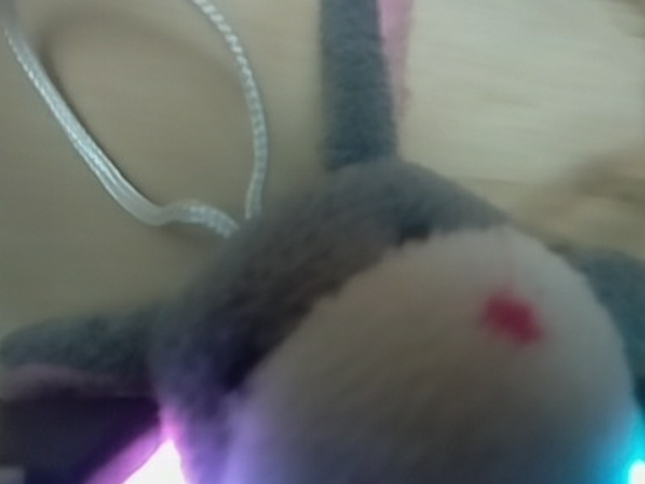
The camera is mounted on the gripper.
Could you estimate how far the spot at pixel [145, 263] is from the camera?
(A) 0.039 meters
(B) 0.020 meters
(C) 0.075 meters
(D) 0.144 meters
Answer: (C) 0.075 meters
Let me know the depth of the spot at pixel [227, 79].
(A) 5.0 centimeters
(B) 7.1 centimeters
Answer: (B) 7.1 centimeters
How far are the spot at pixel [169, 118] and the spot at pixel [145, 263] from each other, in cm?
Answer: 1.9 centimeters
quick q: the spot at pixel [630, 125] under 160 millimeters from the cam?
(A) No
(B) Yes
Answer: (B) Yes
